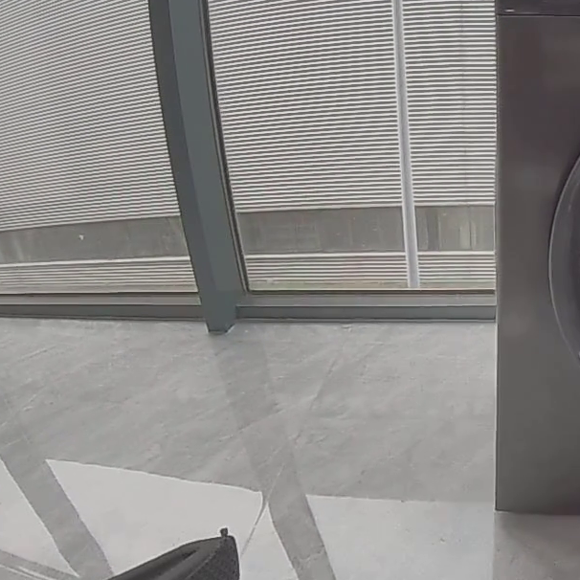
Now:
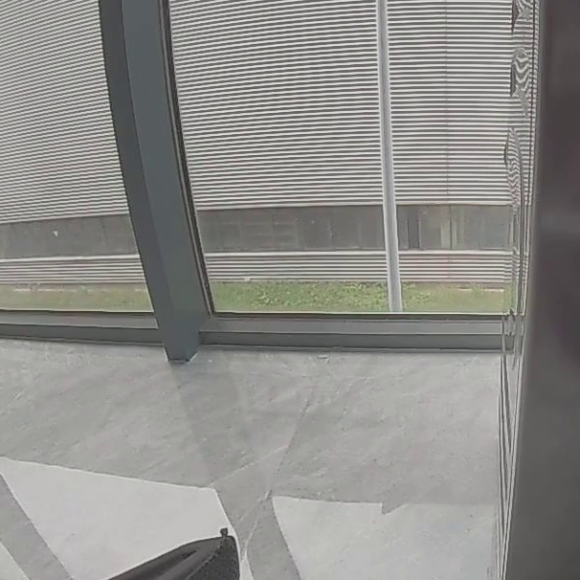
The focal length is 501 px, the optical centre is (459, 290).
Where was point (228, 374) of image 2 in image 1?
[262, 341]
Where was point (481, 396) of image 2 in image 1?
[484, 358]
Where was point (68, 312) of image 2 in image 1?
[114, 293]
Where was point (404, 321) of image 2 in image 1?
[418, 294]
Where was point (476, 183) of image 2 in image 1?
[479, 170]
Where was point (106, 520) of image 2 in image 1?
[157, 457]
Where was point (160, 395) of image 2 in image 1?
[200, 360]
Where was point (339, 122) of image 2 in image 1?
[359, 119]
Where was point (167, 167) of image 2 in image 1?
[208, 160]
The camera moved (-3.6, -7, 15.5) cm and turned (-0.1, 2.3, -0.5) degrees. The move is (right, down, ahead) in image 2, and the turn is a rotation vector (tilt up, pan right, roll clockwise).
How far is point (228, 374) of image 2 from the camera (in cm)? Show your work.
In image 1: (262, 341)
Lens distortion: too large to triangulate
Depth by eye ≈ 113.6 cm
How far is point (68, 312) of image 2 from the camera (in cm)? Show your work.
In image 1: (114, 293)
Lens distortion: too large to triangulate
Depth by eye ≈ 130.9 cm
